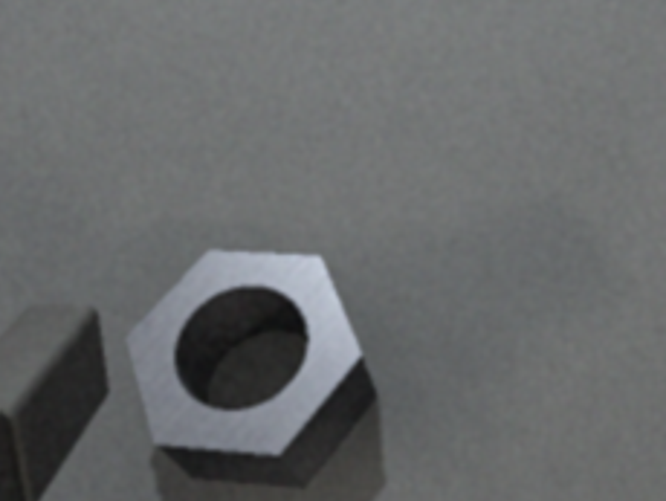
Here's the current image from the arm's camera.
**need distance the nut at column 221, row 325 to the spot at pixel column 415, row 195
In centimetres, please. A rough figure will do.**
Approx. 5 centimetres

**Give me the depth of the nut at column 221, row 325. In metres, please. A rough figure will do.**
Approx. 0.19 metres

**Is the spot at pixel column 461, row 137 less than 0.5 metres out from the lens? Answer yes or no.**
Yes

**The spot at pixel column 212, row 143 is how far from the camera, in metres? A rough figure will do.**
Approx. 0.23 metres

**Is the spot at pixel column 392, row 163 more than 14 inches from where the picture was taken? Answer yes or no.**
No

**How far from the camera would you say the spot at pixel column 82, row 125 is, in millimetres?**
Approx. 237 millimetres

